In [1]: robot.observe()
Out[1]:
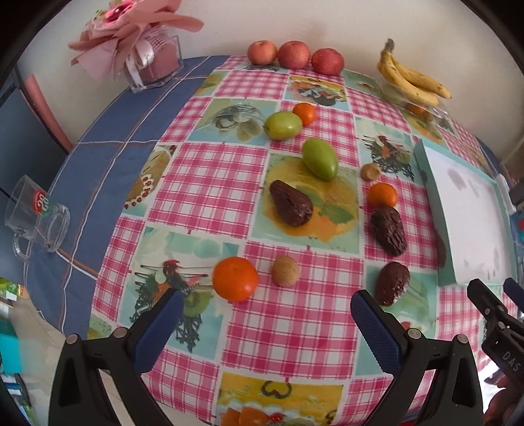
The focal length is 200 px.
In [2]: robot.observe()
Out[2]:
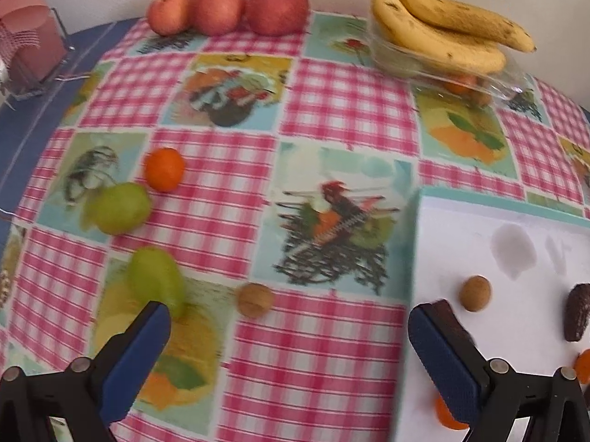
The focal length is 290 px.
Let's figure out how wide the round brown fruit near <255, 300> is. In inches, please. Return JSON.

{"result_in": 1.0}

